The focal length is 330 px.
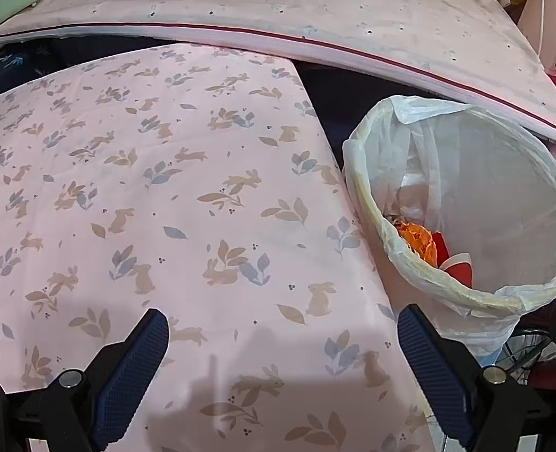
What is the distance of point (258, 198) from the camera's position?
0.257 m

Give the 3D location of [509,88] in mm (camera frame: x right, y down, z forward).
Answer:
(303, -178, 325)

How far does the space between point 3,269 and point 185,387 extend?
0.642ft

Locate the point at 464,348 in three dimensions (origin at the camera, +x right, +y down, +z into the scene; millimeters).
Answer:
(54, 36, 81)

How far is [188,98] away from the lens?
33.3 centimetres

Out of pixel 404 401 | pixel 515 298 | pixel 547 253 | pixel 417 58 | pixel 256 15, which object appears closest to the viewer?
pixel 404 401

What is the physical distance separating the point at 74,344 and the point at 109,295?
45 millimetres

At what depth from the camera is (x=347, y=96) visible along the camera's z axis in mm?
473

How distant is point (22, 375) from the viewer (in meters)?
0.168

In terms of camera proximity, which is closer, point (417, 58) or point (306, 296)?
point (306, 296)

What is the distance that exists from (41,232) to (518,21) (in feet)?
3.269

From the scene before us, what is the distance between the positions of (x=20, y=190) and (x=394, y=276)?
35.5 centimetres

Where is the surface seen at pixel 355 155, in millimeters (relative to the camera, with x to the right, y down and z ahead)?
(64, -59, 265)

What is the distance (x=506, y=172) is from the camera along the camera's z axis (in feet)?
1.084

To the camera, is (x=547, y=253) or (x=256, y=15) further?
(x=256, y=15)

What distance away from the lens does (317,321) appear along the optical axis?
20.4 centimetres

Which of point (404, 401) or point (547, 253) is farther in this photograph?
point (547, 253)

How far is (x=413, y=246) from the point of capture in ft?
1.300

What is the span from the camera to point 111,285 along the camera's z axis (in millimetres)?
213

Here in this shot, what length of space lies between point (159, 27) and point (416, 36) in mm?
377

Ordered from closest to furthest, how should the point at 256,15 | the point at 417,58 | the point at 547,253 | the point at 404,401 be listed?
the point at 404,401 < the point at 547,253 < the point at 417,58 < the point at 256,15

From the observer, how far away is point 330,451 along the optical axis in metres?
0.159
